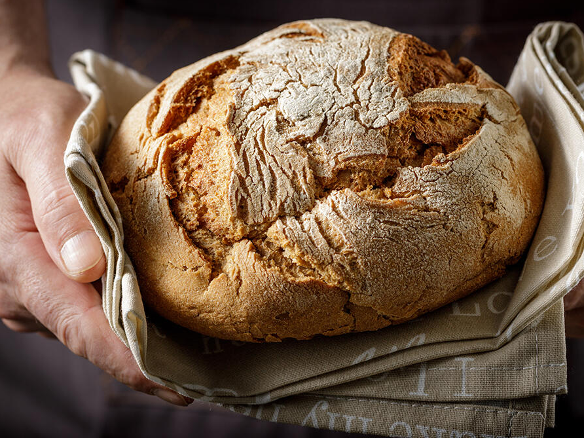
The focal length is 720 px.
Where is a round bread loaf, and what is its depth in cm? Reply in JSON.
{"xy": [321, 184], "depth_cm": 37.7}
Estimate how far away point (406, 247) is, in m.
0.37
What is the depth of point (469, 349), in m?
0.39
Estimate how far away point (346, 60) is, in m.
0.41
